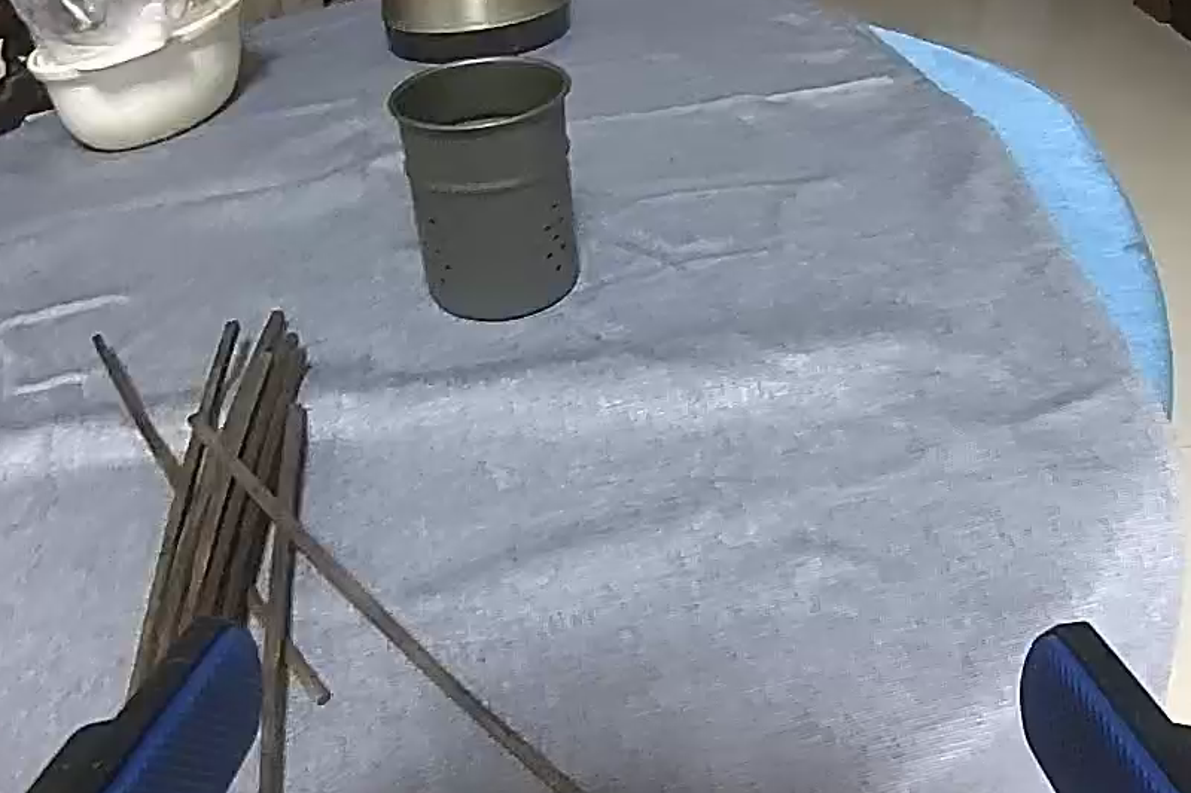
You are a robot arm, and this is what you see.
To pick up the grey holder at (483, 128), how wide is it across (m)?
about 0.069 m
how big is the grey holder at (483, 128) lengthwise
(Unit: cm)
about 12.2 cm
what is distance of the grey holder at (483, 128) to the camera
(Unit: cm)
about 35.4 cm
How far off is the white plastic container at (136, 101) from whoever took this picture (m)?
about 0.571 m
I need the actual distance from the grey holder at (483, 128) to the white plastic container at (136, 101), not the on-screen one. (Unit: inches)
about 14.9 in
